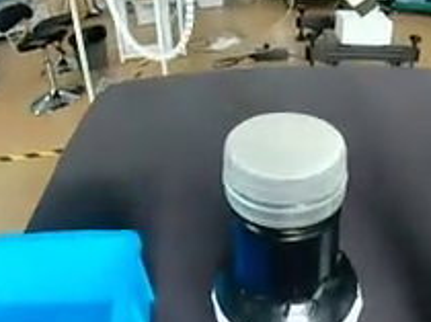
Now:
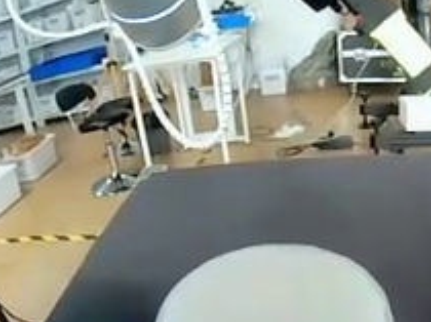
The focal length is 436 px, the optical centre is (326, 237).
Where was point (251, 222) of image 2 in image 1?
[206, 124]
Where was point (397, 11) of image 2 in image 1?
out of view
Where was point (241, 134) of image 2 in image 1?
[177, 46]
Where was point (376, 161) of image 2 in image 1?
[312, 72]
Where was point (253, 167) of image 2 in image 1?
[197, 78]
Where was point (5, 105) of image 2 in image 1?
out of view
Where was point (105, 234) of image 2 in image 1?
[69, 146]
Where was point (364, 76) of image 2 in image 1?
out of view
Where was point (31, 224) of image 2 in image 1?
out of view
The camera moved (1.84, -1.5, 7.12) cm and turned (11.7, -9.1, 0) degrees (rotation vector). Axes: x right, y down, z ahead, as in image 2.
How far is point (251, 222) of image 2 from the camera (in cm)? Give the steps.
Match in image 1: (206, 124)
Lens distortion: too large to triangulate
Depth by eye ≈ 46.8 cm
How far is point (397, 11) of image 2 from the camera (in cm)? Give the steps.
Match in image 1: out of view, so can't triangulate
Depth by eye ≈ 24.1 cm
